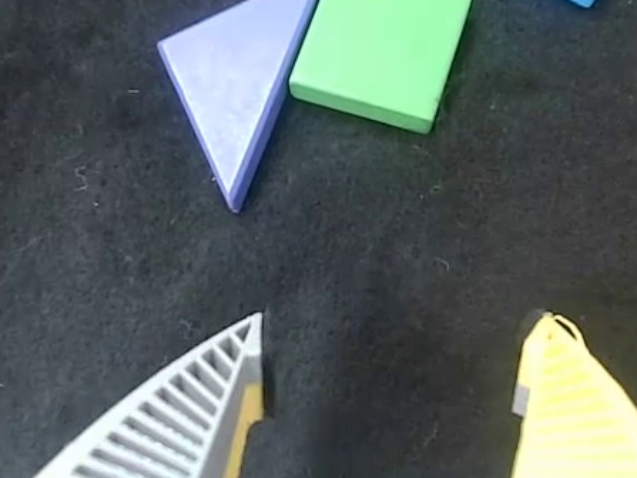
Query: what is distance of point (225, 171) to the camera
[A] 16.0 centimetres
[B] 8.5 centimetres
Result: A
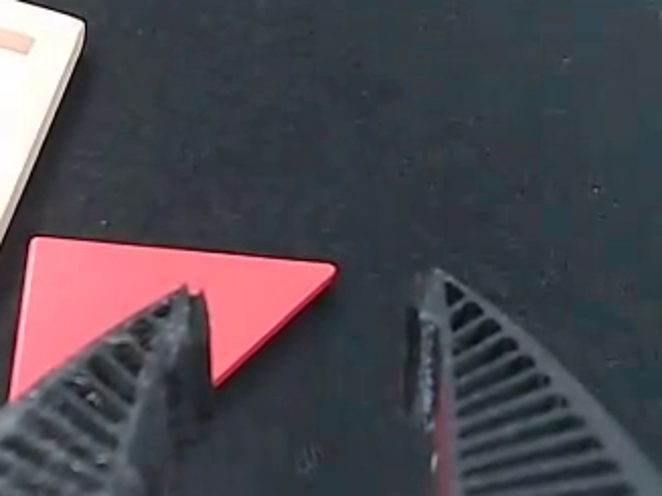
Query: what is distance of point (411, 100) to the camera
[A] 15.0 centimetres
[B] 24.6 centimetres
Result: B
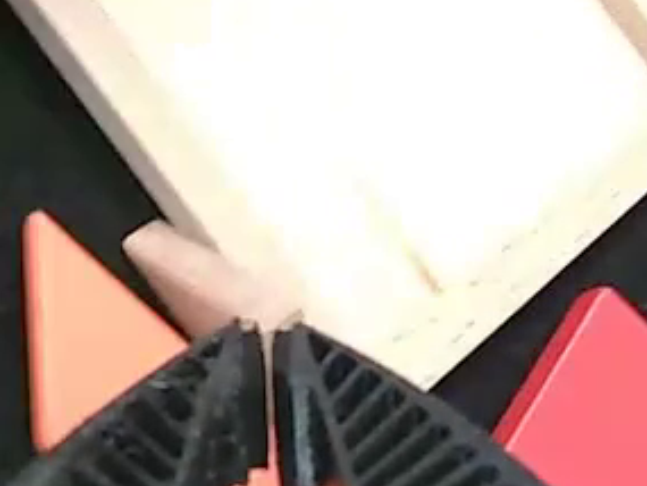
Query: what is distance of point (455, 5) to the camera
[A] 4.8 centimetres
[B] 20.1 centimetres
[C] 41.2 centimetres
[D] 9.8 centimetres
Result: B
